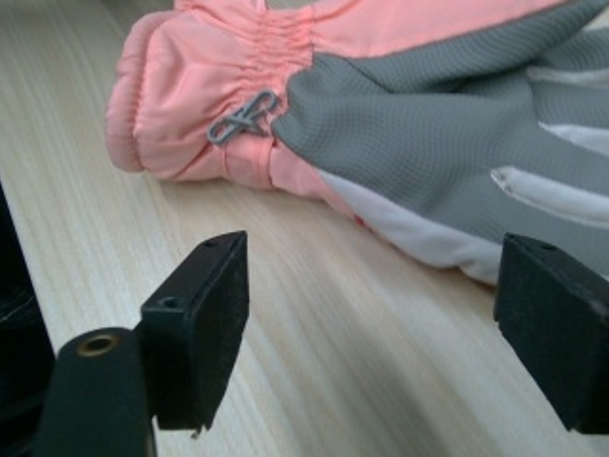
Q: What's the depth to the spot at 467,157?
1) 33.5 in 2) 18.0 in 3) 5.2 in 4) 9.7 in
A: 3
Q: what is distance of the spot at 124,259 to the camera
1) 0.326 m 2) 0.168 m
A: 2
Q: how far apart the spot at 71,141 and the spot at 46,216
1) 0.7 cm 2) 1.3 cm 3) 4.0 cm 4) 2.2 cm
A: 3
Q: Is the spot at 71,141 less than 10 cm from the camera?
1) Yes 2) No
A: 2
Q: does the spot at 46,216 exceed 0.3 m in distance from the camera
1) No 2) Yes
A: 1
